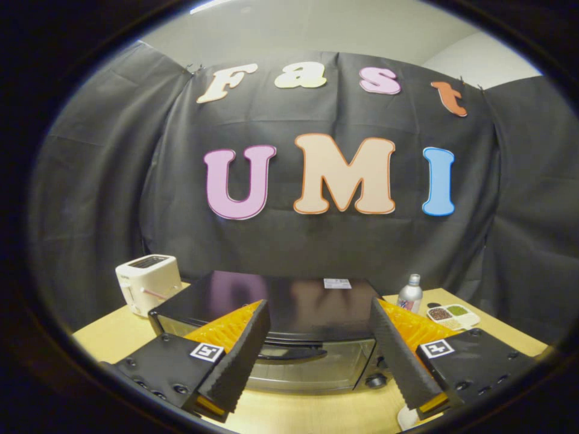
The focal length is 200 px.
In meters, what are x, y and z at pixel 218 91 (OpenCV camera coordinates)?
(-0.372, -0.677, 0.702)

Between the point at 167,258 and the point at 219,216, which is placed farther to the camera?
the point at 219,216

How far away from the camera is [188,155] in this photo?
71.6 cm

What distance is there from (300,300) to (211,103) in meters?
0.935

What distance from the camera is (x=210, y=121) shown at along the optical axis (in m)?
0.703

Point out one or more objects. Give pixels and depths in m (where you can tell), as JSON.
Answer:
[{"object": "knob", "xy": [376, 380]}, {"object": "white slot toaster", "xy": [148, 283]}, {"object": "table", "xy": [113, 337]}, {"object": "toaster oven", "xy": [287, 301], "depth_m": 0.268}, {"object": "dark handle", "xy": [291, 354]}, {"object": "small bottle", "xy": [410, 293], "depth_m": 0.371}]

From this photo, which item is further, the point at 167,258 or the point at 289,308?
the point at 167,258

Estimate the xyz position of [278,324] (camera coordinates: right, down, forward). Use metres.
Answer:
(-0.018, 0.143, 0.199)

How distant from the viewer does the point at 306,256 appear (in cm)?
65.1

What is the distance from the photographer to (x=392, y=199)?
605 mm

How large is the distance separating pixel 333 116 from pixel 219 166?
46.8 centimetres

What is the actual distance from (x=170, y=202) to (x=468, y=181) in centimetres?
124.3

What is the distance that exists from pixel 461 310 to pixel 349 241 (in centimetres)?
47.5

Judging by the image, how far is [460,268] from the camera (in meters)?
0.572

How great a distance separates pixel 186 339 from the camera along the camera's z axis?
2.69 inches

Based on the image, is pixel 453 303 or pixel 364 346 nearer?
pixel 364 346

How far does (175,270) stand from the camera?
0.532 metres

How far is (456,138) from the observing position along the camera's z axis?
54.9 centimetres
